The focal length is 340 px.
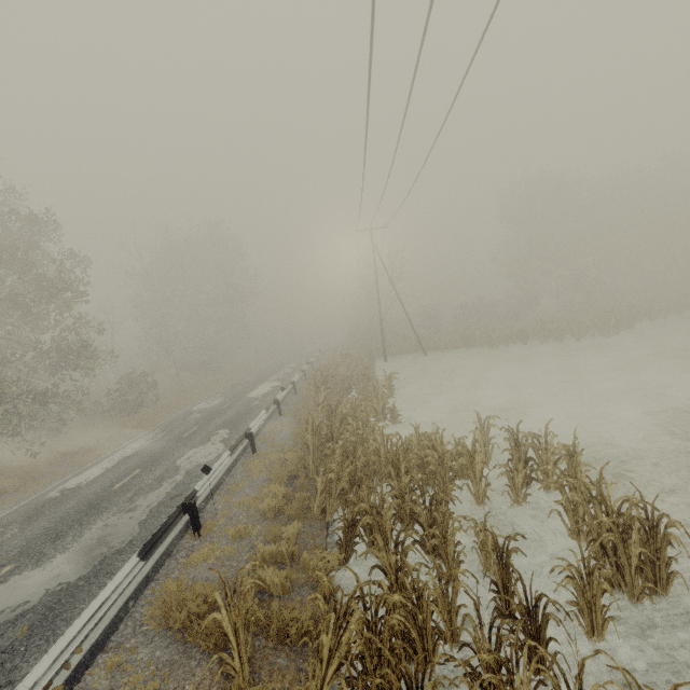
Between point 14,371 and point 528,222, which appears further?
point 528,222

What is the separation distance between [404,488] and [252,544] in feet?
11.9

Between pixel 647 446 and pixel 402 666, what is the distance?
34.2 feet

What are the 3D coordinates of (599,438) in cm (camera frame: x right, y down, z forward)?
(808, 295, 1093)

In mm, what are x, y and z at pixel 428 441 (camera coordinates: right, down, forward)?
(2191, 2530, 9047)

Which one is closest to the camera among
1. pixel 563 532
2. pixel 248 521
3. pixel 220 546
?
pixel 563 532

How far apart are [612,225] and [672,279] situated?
325 inches

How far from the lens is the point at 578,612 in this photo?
534cm

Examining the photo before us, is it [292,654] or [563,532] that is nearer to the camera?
[292,654]

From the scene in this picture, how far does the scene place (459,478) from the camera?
9.04 meters

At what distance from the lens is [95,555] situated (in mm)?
7945

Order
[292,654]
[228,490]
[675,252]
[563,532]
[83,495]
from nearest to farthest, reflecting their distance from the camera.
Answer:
[292,654]
[563,532]
[228,490]
[83,495]
[675,252]

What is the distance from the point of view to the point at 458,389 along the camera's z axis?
1964cm

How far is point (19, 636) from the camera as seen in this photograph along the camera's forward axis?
5.89 metres

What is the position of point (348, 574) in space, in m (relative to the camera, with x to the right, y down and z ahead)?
(0.08, 4.57, 6.88)

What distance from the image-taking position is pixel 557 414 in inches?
532

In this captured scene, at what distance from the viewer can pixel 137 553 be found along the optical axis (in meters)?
6.65

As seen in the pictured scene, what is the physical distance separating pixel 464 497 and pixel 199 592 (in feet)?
20.9

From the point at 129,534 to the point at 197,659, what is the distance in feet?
15.5

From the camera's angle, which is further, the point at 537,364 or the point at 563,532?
the point at 537,364
